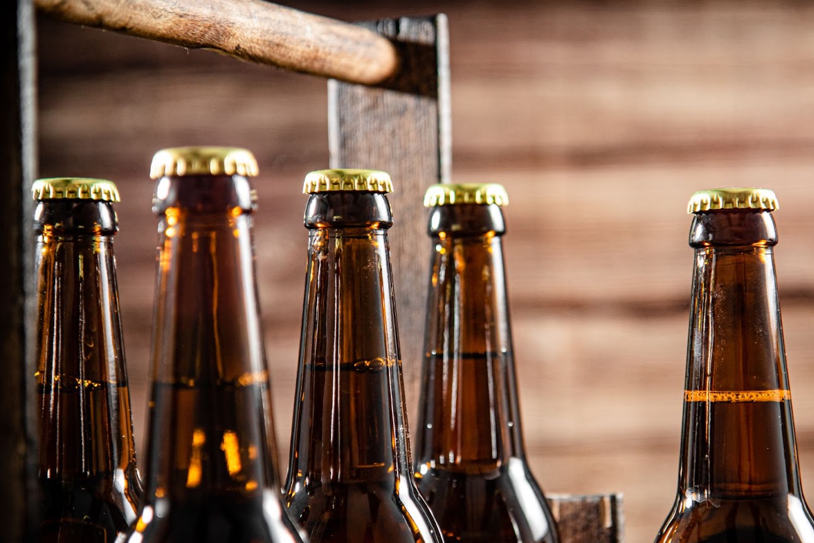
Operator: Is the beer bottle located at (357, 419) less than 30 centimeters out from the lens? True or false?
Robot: False.
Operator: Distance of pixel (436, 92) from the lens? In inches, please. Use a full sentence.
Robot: The estimated depth of pixel (436, 92) from the camera is 27.8 inches.
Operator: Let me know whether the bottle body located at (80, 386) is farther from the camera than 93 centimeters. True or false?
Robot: False.
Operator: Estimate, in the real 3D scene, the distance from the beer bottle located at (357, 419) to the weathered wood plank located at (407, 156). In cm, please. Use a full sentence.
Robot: The distance of the beer bottle located at (357, 419) from the weathered wood plank located at (407, 156) is about 19.6 centimeters.
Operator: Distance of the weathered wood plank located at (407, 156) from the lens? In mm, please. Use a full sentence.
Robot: The range from the camera to the weathered wood plank located at (407, 156) is 710 millimeters.
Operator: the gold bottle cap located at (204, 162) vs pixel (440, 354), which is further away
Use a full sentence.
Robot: Out of the gold bottle cap located at (204, 162) and pixel (440, 354), the one further from the camera is pixel (440, 354).
